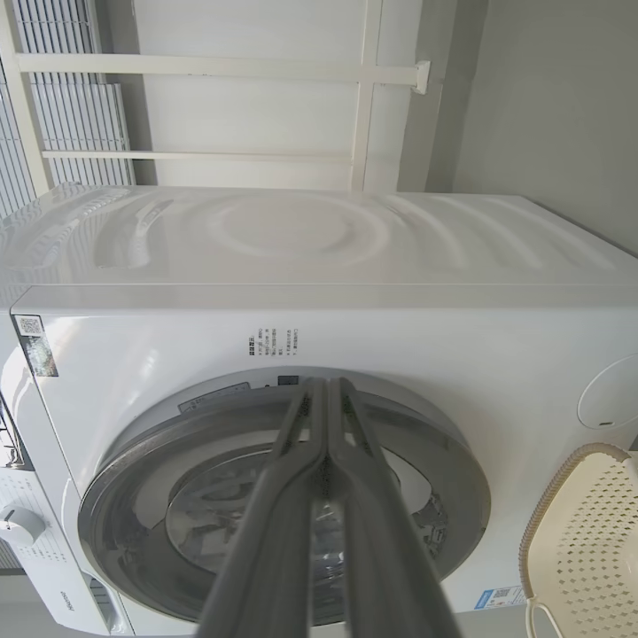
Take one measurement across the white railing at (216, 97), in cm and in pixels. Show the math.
True size ≈ 87.6 cm
Endpoints: (11, 97), (371, 97)
Size in pixels = 371 − 11 = 360 px
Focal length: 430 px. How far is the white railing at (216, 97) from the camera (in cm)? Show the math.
Depth = focal length × true size / size in pixels = 430 × 87.6 / 360 = 104.6 cm
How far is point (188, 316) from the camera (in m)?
0.398
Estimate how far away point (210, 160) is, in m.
1.249
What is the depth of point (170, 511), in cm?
49.0
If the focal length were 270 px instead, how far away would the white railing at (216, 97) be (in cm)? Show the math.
Depth = focal length × true size / size in pixels = 270 × 87.6 / 360 = 65.7 cm
